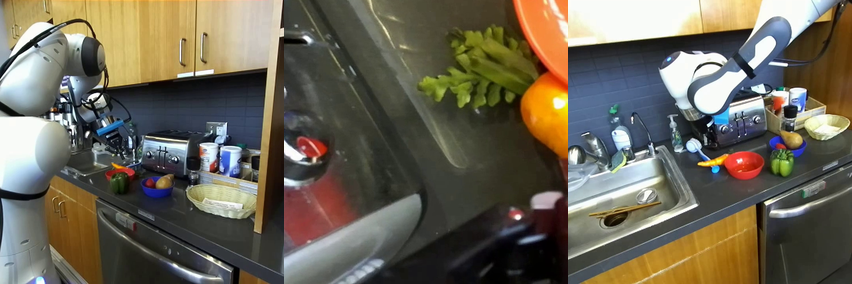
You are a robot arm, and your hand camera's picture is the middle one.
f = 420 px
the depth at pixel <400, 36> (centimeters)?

29.8

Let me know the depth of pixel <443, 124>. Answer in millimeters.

291

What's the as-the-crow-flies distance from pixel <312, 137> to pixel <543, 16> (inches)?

5.3

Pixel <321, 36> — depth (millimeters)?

289

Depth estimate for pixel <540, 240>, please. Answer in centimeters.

11.6

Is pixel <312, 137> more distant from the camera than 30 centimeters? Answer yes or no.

No

